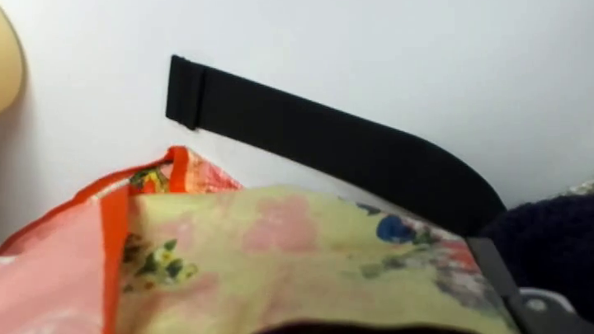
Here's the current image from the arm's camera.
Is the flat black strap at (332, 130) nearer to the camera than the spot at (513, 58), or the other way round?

The spot at (513, 58).

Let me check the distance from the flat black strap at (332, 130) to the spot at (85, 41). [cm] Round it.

15 centimetres.

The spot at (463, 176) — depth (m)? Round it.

0.32 metres.

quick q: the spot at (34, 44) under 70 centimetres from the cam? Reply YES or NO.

YES.

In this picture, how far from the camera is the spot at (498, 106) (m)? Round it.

0.30 metres.

